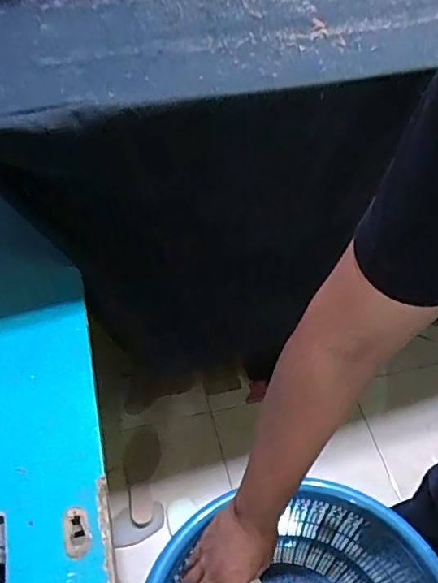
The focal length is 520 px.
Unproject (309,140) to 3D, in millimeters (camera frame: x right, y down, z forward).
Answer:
(131, -203, 801)

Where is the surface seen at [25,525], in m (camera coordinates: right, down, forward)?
(-0.230, 0.281, 0.592)

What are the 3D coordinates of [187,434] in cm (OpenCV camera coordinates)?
(-8.1, 37.6, 131.2)

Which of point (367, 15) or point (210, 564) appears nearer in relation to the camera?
point (210, 564)

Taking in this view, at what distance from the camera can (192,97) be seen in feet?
2.21

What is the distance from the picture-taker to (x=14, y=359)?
736 millimetres

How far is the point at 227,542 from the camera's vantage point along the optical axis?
1.849 feet

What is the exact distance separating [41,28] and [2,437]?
0.51 meters

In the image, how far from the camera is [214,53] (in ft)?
2.39

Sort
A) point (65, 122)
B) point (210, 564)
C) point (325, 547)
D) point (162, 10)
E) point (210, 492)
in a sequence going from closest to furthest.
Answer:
1. point (210, 564)
2. point (65, 122)
3. point (325, 547)
4. point (162, 10)
5. point (210, 492)

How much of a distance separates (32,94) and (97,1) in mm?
230

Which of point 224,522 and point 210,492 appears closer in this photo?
point 224,522

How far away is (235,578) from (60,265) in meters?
0.53

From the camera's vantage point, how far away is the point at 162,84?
67.9cm

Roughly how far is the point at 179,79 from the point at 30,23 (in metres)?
0.21

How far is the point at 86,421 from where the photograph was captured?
0.68 m

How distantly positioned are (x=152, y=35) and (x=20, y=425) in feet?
1.72

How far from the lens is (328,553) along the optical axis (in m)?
0.71

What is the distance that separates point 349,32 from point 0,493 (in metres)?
0.74

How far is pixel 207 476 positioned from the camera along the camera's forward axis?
119.8cm

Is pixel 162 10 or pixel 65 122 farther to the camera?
pixel 162 10

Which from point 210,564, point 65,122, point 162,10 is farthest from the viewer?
point 162,10

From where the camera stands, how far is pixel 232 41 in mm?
745
